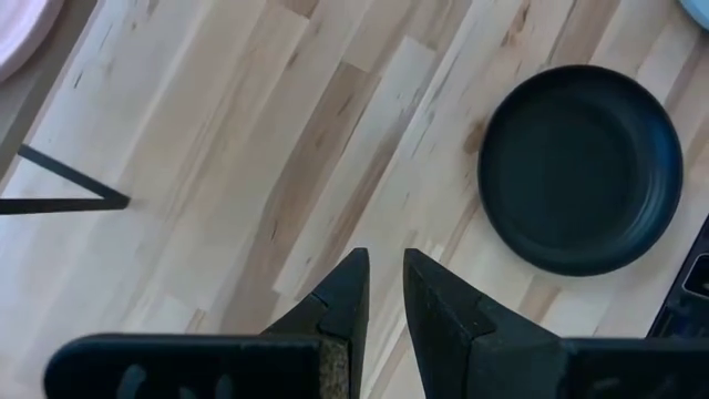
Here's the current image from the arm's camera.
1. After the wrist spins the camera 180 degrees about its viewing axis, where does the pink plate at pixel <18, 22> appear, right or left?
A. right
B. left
A
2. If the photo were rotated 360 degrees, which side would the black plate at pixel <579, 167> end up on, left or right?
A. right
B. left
A
